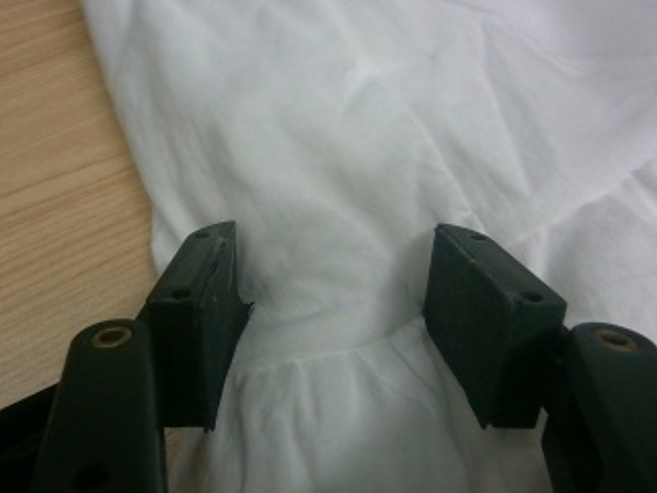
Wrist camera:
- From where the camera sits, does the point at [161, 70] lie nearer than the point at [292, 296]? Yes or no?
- No.
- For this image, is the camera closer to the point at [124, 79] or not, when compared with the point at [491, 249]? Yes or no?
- No.
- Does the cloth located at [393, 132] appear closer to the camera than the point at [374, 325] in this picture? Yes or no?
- No.
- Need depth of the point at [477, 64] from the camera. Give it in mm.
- 161 mm.
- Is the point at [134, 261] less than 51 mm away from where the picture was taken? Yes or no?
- No.
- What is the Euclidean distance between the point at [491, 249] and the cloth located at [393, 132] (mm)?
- 52 mm.
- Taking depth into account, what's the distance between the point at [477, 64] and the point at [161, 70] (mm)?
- 108 mm.
